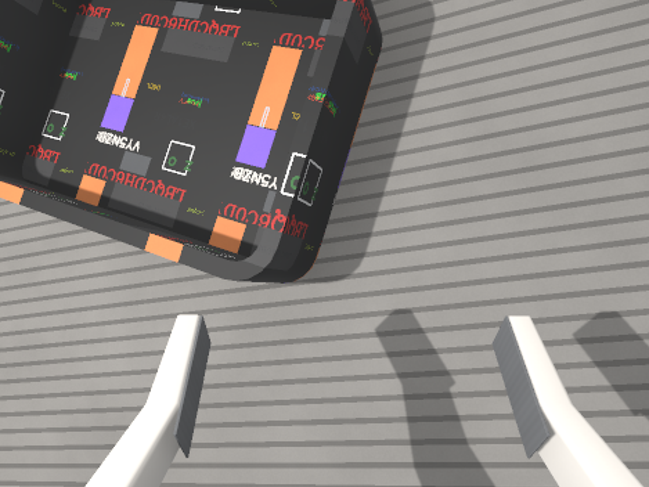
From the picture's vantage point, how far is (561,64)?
194 millimetres

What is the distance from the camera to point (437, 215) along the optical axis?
204mm

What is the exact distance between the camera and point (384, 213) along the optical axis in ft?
0.692

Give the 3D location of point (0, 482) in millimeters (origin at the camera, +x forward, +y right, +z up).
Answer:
(260, -181, -133)

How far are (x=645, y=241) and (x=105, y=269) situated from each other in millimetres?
260

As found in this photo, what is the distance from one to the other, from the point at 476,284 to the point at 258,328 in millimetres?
104

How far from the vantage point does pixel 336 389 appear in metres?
0.209

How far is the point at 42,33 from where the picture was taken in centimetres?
26.4

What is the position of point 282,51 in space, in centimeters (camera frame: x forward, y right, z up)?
(23.2, -2.2, 10.1)

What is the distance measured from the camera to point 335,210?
8.59 inches

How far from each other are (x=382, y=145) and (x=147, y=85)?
0.144 metres

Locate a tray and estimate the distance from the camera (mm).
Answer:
(169, 92), 251 mm

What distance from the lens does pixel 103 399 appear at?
0.808 ft

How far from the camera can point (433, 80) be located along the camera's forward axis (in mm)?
210
